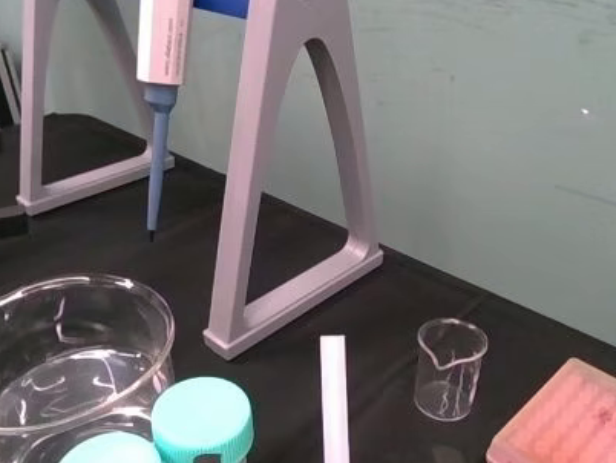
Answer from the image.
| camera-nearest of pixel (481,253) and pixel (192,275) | pixel (192,275) |
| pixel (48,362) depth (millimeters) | 273 |
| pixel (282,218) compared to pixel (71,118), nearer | pixel (282,218) |
